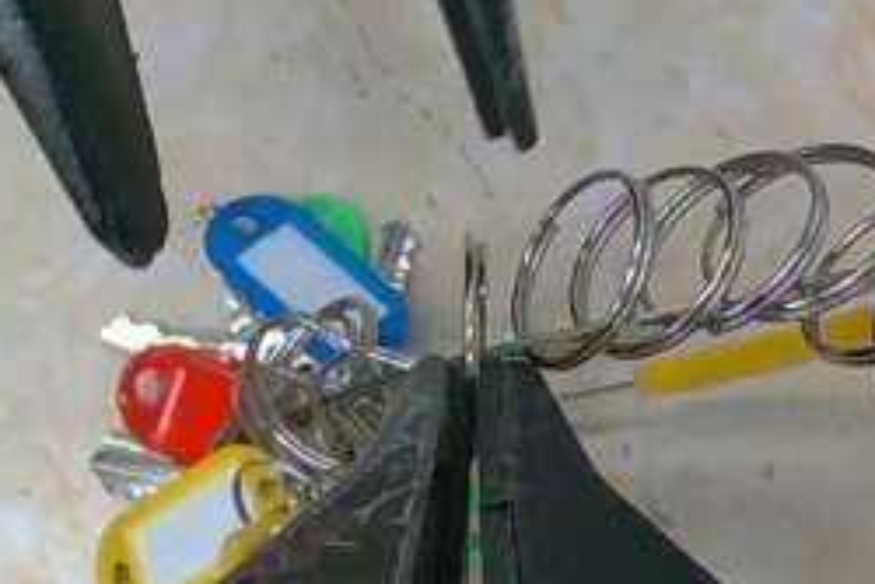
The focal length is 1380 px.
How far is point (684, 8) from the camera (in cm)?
29.9
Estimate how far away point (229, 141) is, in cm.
29.3
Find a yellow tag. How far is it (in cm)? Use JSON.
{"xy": [166, 550], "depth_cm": 25.3}
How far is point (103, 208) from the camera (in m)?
0.13
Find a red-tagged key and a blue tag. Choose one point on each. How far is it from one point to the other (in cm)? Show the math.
Red-tagged key: at (176, 393), depth ≈ 26.7 cm
Blue tag: at (285, 264), depth ≈ 27.6 cm
Difference across the image ≈ 3.2 cm
Depth difference = 27.6 − 26.7 = 0.9 cm
Straight-line distance = √(difference across the image² + depth difference²) = √(3.2² + 0.9²) = 3.3 cm
